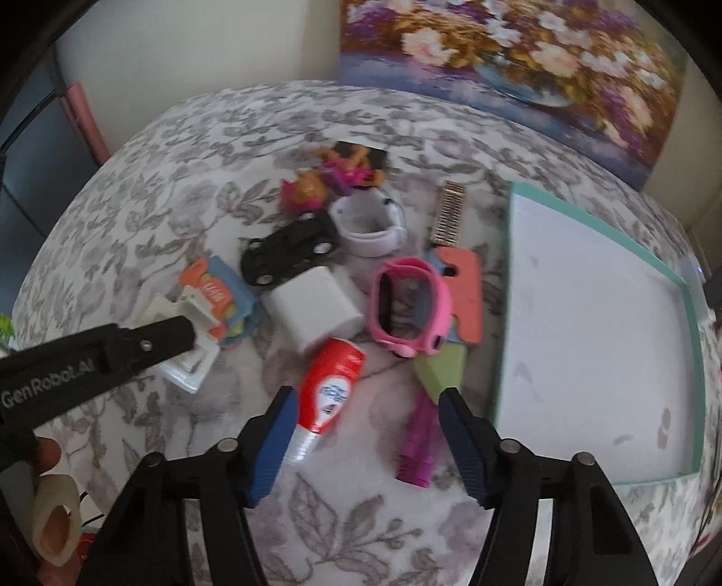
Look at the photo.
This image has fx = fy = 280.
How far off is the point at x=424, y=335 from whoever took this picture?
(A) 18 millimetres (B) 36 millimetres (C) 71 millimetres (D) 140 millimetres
D
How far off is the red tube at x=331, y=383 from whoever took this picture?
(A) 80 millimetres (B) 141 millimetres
B
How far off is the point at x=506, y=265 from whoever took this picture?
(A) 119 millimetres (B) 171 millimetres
B
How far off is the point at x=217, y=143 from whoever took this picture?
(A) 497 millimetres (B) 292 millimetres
B
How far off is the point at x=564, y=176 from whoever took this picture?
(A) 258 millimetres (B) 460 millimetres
A
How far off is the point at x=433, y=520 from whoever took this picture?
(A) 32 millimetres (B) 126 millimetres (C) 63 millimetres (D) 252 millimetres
B
